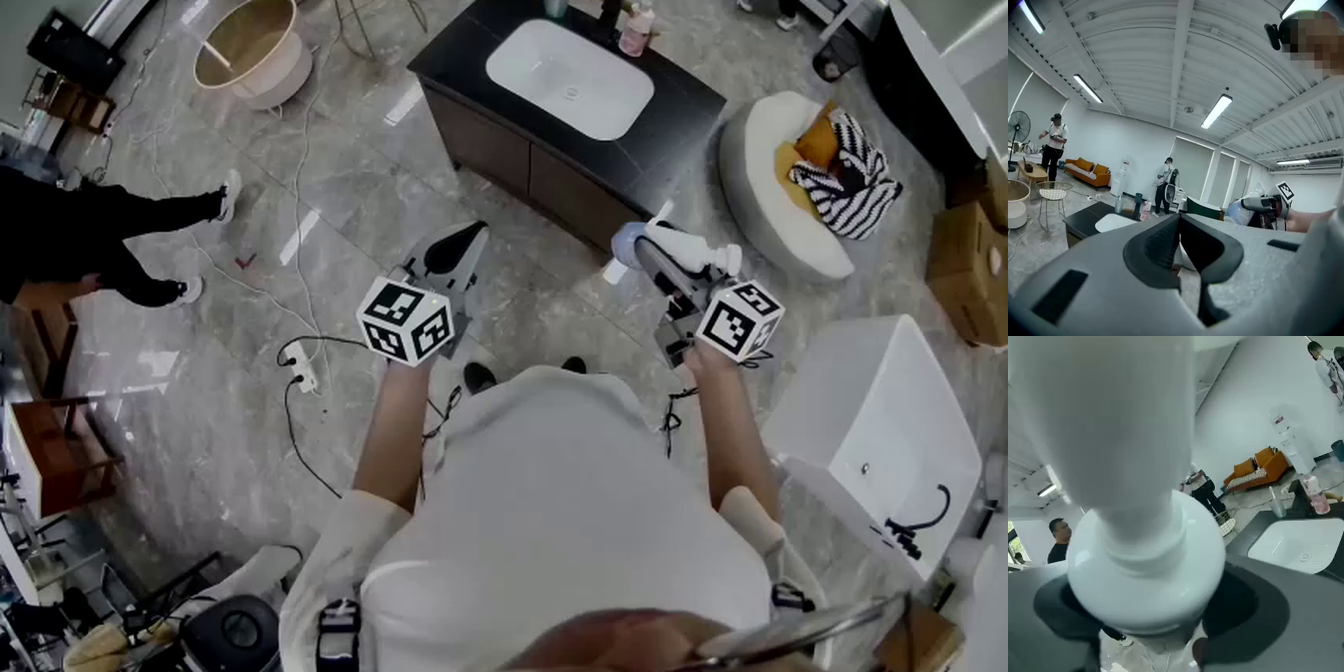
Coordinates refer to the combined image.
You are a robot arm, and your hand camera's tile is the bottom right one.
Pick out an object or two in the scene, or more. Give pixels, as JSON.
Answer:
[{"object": "bottle", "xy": [1321, 502]}]

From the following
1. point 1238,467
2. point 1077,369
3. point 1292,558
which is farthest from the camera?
point 1238,467

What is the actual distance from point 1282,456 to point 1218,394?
2066 millimetres

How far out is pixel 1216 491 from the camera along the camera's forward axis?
4786mm

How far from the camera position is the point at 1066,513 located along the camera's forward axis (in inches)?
145.02

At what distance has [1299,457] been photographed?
2203 millimetres

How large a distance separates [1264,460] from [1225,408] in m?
1.56

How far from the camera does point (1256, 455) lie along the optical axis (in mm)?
3264

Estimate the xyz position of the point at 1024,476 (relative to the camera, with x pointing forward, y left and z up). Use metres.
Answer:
(1.926, 2.685, 0.379)

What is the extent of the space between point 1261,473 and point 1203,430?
237.7 cm

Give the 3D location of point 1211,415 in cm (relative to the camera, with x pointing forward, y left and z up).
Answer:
(368.2, -101.8, 237.7)

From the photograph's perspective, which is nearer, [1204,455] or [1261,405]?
[1261,405]

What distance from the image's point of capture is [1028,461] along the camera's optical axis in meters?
1.73

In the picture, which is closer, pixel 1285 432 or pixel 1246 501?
pixel 1285 432

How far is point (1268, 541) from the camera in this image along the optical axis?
0.78 meters

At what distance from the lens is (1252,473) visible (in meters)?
3.29

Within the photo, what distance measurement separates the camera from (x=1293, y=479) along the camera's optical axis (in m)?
2.49

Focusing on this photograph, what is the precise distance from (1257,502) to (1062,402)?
326.8 cm
